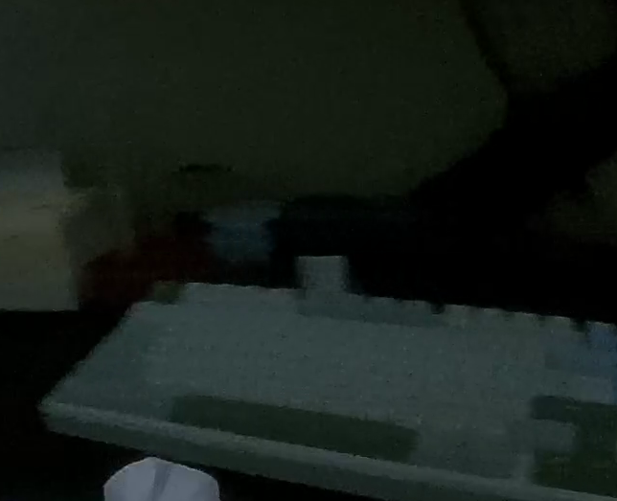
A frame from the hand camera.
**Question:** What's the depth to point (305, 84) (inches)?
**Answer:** 22.0 inches

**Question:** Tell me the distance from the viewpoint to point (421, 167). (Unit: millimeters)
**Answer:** 553 millimeters

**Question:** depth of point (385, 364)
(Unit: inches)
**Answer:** 13.8 inches

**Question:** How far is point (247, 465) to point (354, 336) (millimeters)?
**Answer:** 95 millimeters

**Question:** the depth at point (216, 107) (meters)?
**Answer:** 0.586 meters

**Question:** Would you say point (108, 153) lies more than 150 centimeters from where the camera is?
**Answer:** no

